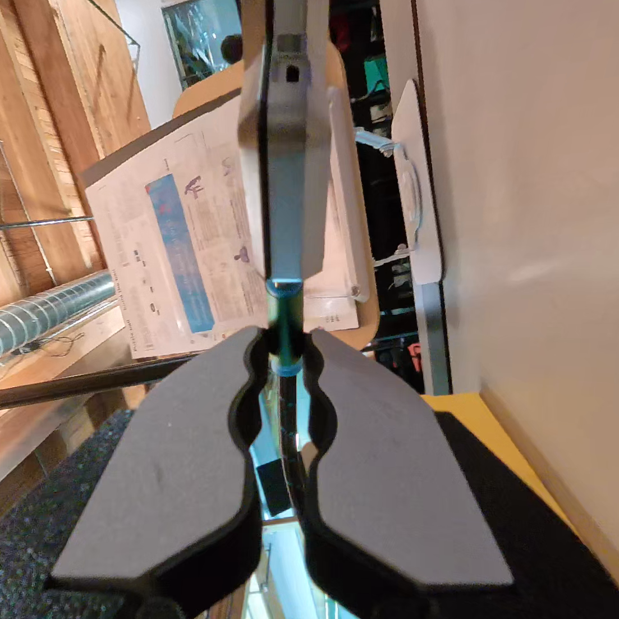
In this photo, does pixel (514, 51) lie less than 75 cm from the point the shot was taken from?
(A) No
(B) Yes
(B)
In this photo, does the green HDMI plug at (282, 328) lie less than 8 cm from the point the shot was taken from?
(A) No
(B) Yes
(A)
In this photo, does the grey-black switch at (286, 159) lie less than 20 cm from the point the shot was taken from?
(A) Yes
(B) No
(A)
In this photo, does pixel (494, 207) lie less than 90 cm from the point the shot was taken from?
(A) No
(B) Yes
(B)
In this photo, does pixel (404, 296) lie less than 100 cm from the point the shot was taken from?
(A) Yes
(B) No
(B)
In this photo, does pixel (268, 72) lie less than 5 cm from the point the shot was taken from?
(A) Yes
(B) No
(B)
